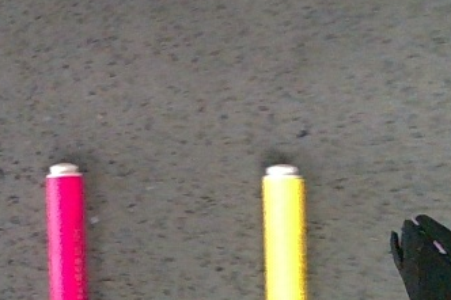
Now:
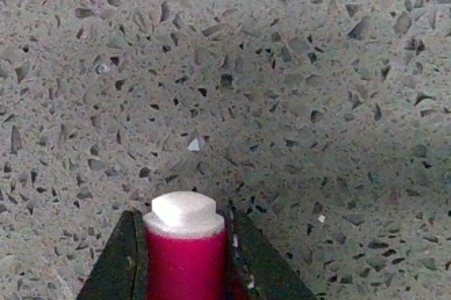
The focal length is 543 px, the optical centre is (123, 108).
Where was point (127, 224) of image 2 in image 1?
on the gripper
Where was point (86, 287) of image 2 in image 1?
on the gripper
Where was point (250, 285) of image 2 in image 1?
on the gripper
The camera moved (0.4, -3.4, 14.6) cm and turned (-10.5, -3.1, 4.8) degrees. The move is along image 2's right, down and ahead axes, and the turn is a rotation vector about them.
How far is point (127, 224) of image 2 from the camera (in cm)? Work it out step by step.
Same point in image 1: it moves with the camera, so can't triangulate
Depth by eye ≈ 9.3 cm
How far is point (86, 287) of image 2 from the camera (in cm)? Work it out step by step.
Same point in image 1: it moves with the camera, so can't triangulate
Depth by eye ≈ 7.7 cm
